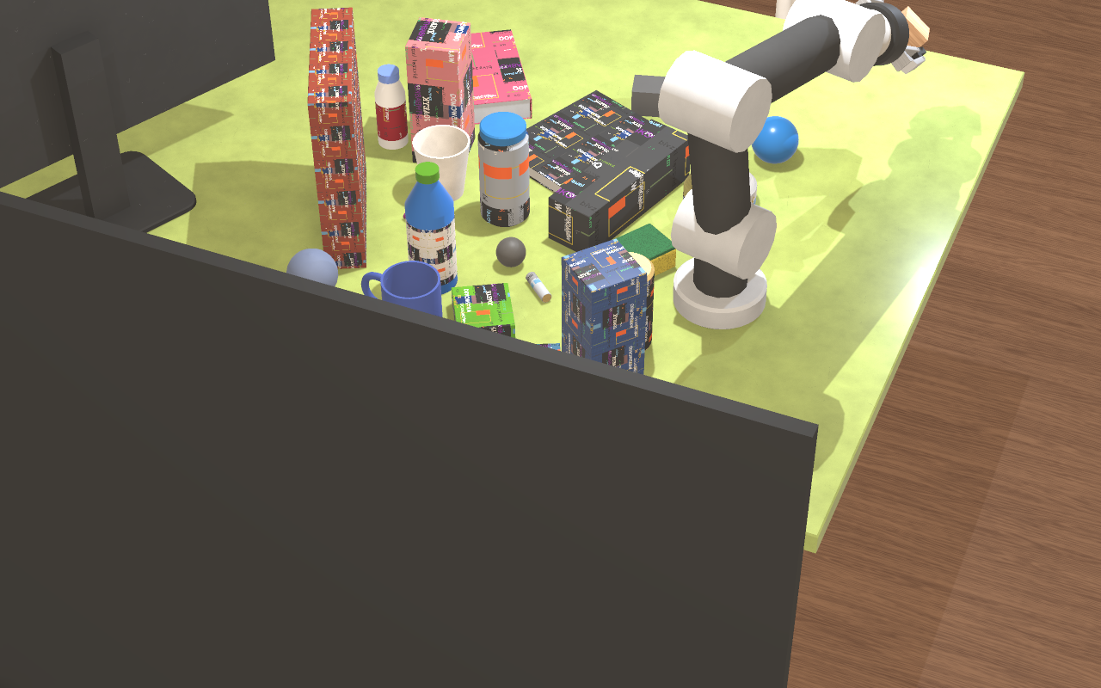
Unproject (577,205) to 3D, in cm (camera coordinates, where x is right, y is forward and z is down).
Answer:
(3.6, 253.4, -18.3)

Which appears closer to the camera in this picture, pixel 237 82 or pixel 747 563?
pixel 747 563

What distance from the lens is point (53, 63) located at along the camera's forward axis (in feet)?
8.07

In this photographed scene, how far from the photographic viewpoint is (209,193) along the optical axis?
8.775 feet

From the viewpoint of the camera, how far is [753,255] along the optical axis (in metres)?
2.40

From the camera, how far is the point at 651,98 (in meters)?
2.78

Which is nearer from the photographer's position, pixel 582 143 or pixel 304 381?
pixel 304 381

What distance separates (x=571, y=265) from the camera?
7.247ft

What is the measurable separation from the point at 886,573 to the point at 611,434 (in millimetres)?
1210

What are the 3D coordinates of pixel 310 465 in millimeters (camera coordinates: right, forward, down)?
(-282, 2272, 144)

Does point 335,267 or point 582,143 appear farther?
point 582,143

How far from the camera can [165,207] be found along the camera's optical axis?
8.642 ft

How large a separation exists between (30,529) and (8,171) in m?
0.49

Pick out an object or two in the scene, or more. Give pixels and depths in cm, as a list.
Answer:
- box (484,307): 244.7 cm

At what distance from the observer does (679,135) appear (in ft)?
8.69

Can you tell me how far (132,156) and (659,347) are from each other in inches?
32.65

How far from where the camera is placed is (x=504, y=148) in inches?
99.31

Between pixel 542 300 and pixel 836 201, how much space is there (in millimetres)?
457
